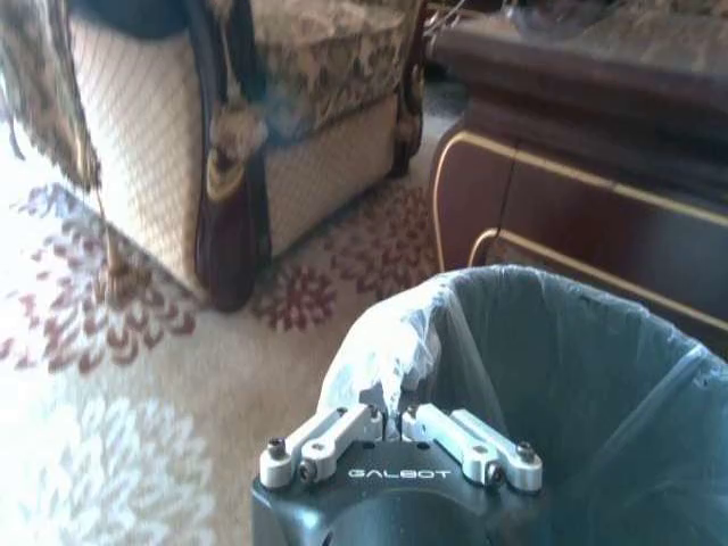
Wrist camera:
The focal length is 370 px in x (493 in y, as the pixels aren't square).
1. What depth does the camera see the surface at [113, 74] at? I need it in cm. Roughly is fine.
72 cm
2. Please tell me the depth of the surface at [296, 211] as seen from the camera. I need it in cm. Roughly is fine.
96 cm
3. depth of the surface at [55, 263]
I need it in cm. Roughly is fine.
95 cm
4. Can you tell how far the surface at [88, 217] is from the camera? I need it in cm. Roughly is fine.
111 cm
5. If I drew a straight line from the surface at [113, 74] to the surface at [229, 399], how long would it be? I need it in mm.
531 mm
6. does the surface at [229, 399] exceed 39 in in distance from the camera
no
